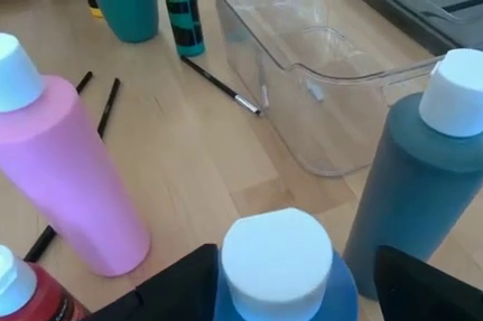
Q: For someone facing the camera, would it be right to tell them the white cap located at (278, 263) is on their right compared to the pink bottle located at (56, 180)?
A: no
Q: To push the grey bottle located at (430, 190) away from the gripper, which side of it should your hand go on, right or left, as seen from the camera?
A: left
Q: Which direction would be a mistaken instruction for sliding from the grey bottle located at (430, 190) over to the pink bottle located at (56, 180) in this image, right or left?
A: right
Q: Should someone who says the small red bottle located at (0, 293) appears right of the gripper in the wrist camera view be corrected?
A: yes
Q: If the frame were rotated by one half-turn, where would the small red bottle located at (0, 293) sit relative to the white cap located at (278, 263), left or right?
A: right
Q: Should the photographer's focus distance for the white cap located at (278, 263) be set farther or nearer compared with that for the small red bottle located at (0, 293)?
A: nearer
